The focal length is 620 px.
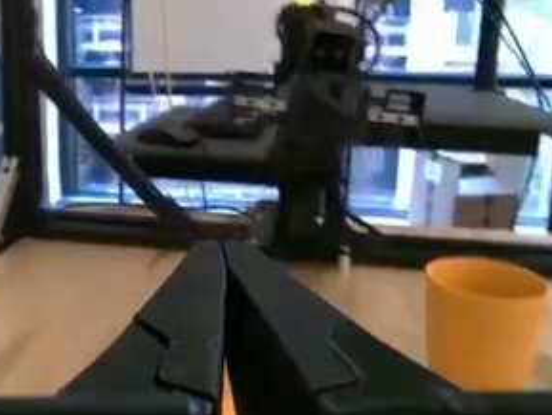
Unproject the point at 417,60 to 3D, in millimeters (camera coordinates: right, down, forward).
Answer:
(757, -812, 3535)

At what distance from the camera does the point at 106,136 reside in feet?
2.468

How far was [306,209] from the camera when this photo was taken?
2.500ft

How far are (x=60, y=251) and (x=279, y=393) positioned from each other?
71.9cm

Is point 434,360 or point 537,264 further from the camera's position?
point 537,264

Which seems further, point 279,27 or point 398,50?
point 398,50

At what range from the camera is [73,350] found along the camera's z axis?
0.518 m

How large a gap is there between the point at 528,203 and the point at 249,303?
10.816 feet

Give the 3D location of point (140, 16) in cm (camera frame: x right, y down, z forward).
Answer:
(-72.9, -103.1, 322.1)

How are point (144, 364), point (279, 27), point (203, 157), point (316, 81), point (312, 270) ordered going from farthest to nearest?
point (203, 157) > point (312, 270) > point (279, 27) > point (316, 81) > point (144, 364)

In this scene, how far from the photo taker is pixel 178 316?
0.246 feet

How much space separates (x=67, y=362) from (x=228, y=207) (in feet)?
1.431

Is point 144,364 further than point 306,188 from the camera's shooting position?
No

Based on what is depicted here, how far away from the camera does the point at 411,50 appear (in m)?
3.522

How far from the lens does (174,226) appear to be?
2.549 feet

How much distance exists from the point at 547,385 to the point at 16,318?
0.452 meters

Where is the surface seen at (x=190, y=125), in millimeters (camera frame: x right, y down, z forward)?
(-166, -158, 1176)

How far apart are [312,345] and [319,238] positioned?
69.5 centimetres

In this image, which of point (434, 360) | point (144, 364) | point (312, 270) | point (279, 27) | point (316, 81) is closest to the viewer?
point (144, 364)

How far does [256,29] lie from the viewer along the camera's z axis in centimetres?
322.6

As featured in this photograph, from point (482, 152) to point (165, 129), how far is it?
537 mm

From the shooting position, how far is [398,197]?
3.293 m

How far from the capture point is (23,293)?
0.617m
